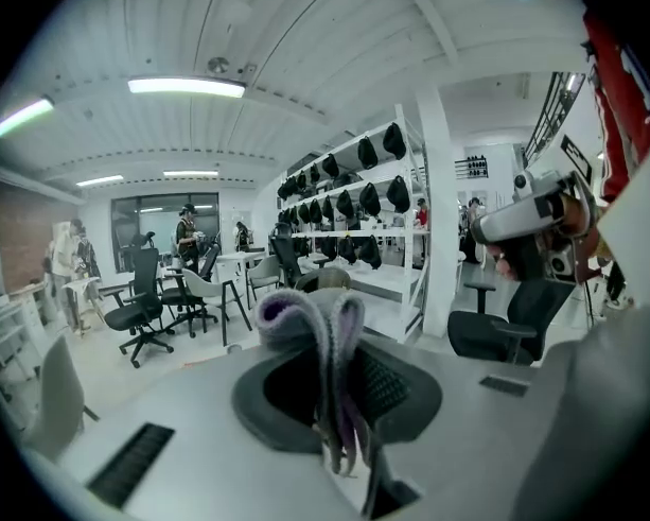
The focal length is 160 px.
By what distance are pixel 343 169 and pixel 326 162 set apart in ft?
1.949

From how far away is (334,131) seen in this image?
2.108 m

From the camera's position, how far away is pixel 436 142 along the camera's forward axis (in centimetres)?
108.0

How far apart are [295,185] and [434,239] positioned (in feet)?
5.821

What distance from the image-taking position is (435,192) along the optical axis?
1198 millimetres

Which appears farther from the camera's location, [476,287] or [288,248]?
[288,248]

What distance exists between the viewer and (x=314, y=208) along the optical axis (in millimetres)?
1702

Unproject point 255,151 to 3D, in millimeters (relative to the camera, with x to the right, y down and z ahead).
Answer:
(-1547, -2379, 2921)

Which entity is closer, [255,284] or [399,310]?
[399,310]

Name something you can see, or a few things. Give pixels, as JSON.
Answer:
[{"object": "cloth", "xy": [330, 331]}]

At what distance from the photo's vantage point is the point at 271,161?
344.7cm

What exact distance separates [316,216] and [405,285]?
1.133m

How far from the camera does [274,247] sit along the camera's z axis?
73.54 inches

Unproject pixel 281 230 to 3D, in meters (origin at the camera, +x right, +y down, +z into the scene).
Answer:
(-0.465, -0.316, 1.656)

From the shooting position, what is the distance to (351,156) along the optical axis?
1546 mm

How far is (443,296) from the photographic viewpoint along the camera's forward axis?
51.43 inches

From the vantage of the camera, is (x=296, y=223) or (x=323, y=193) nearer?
(x=323, y=193)

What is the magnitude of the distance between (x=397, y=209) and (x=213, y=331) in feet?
7.274
